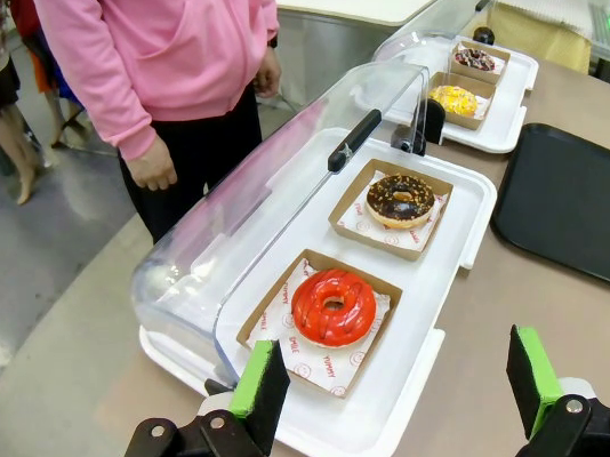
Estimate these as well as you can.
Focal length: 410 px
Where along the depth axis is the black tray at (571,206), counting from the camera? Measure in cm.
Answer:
Somewhere near 61.7 cm.
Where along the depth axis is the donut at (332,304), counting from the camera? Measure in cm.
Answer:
Somewhere near 45.5 cm.
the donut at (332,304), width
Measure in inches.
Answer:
3.7 in wide.
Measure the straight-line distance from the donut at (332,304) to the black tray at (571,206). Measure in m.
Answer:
I get 0.422 m.
